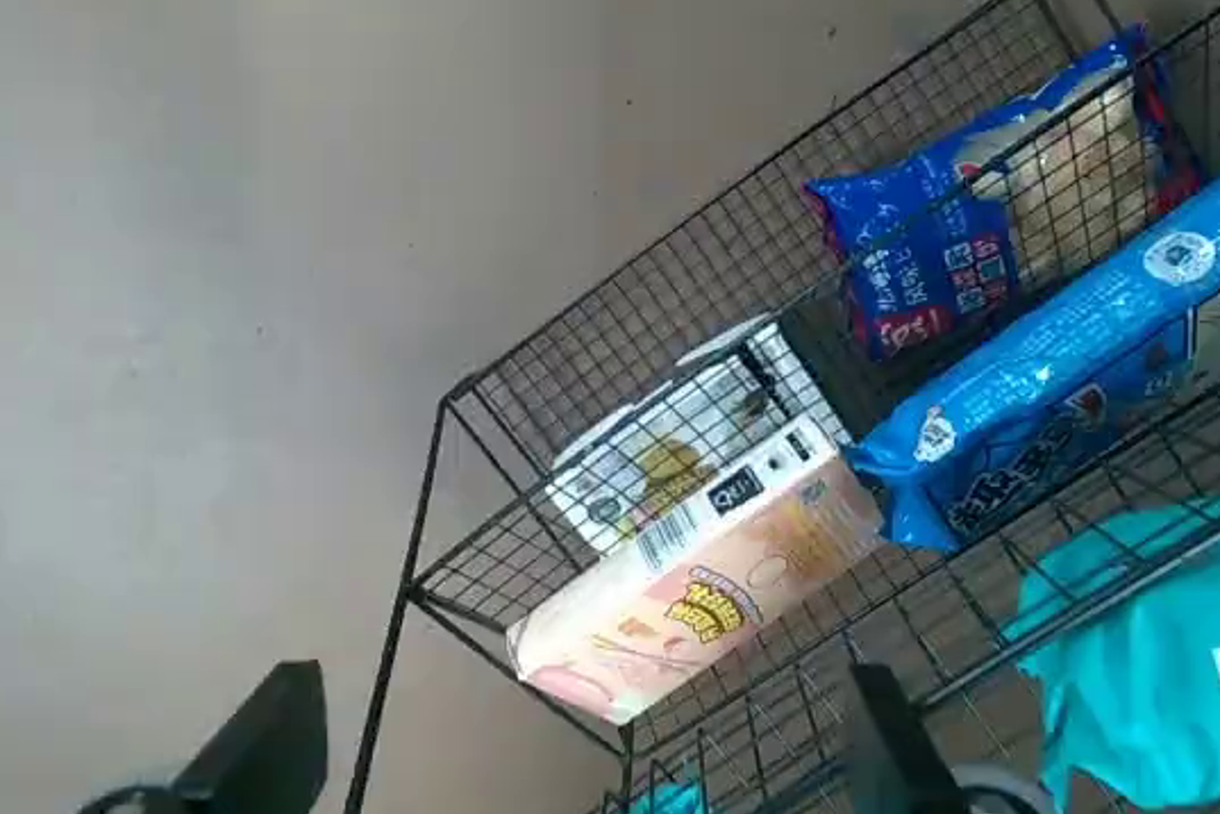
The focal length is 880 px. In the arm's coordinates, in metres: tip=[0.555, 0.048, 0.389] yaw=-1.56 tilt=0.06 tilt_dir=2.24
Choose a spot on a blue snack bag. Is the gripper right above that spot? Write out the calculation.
Blue snack bag: pixel (1164, 314)
Spot straight below the gripper: (656, 359)
Offset right in the image ≈ 0.188 m
Offset up in the image ≈ 0.047 m
Image right, in the arm's axes = (cos(yaw), sin(yaw)) = (cos(-1.56), sin(-1.56)) = (0.011, -1.000)
Image up, in the arm's axes = (-sin(yaw), cos(yaw)) = (1.000, 0.011)
Move = offset right × image right + offset up × image up = 0.188 × (0.011, -1.000) + 0.047 × (1.000, 0.011) = (0.049, -0.187) m
Goal = tip + move = (0.555, 0.048) + (0.049, -0.187) = (0.604, -0.139) m
Length of the move = √(0.049² + (-0.187)²) = 0.193 m
Lined up (within 0.02 m)? 0.193 ≥ 0.02, so no
